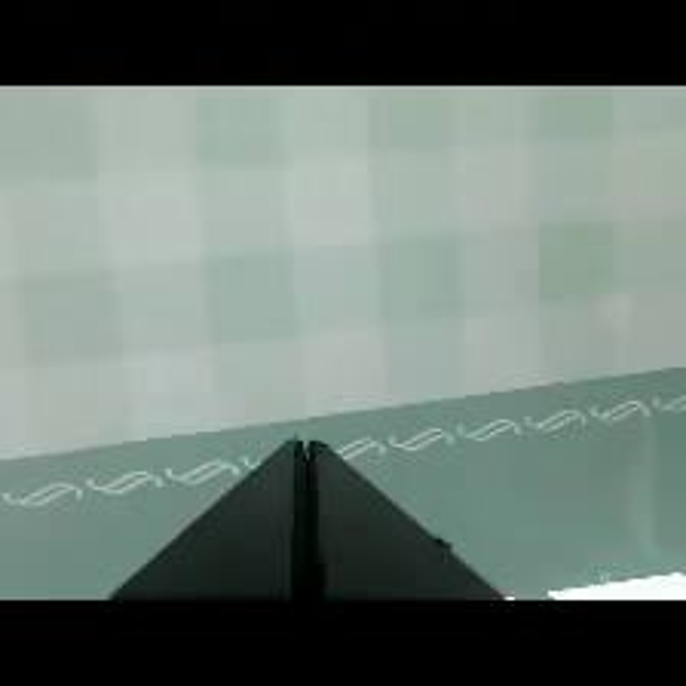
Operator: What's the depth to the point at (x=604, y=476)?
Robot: 36.9 centimeters
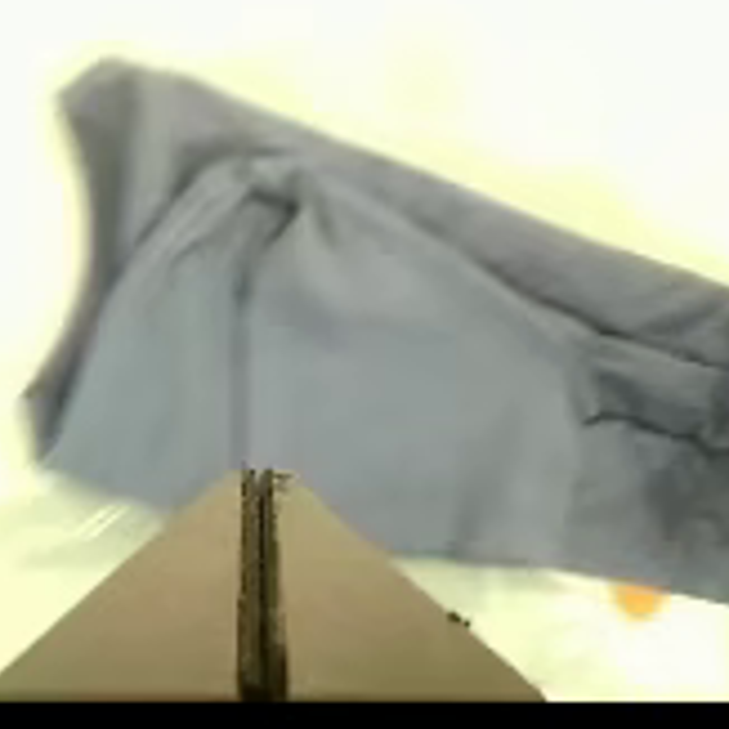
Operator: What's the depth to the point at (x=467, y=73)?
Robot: 47.9 centimeters
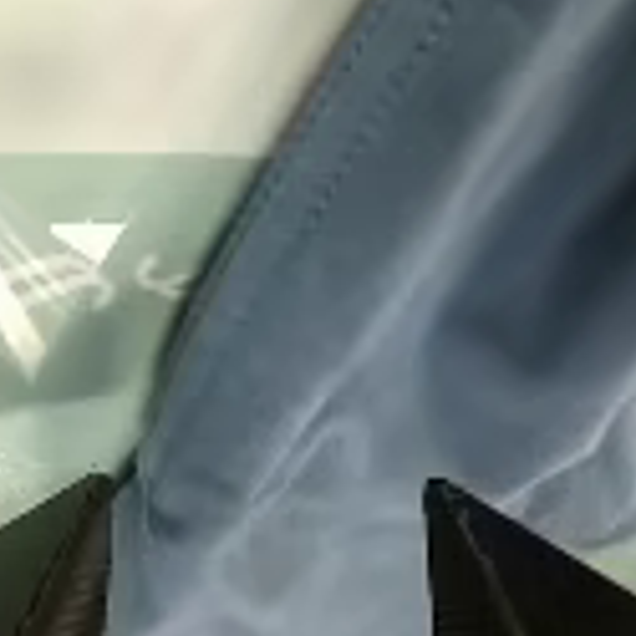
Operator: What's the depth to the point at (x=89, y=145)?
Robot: 15.0 centimeters
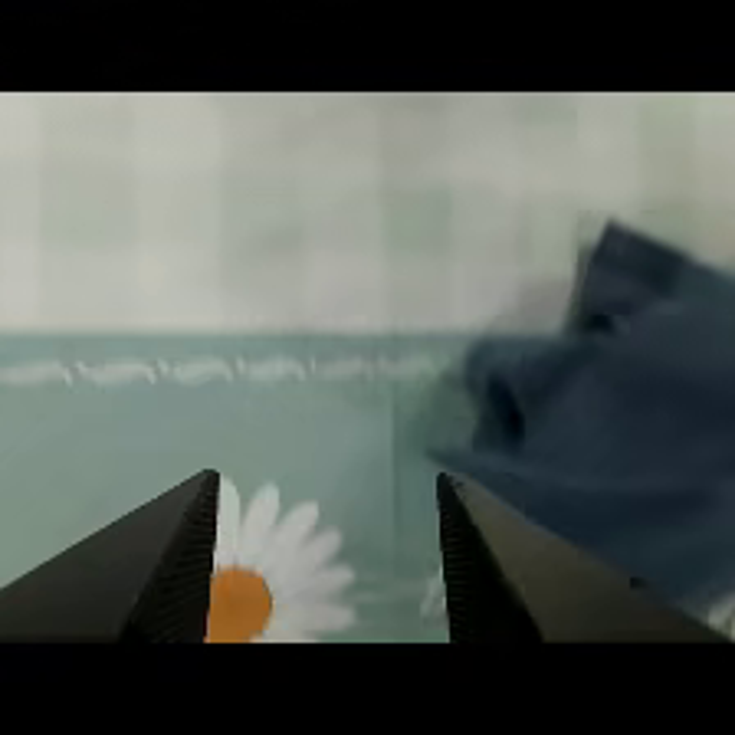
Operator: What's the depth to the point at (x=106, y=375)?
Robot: 33.6 centimeters
